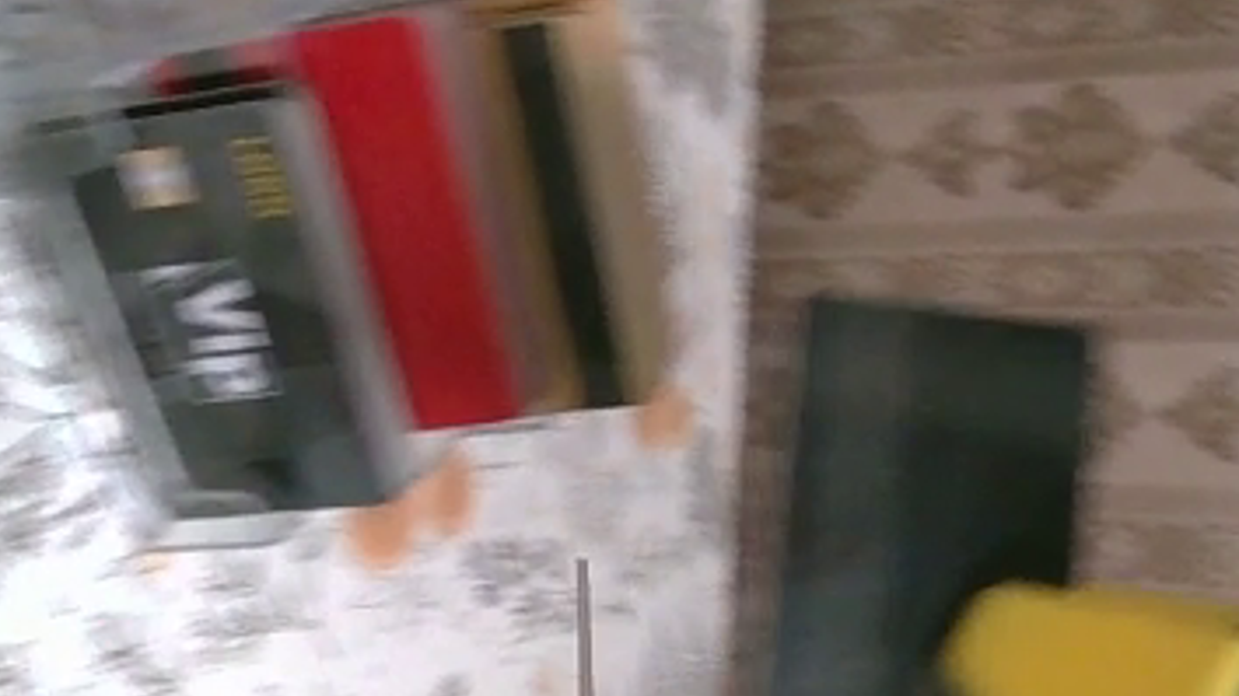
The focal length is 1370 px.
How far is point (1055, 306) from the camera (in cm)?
71.6
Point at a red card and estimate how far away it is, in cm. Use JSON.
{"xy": [369, 75], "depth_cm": 24.8}
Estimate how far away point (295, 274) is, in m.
0.257
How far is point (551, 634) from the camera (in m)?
0.494
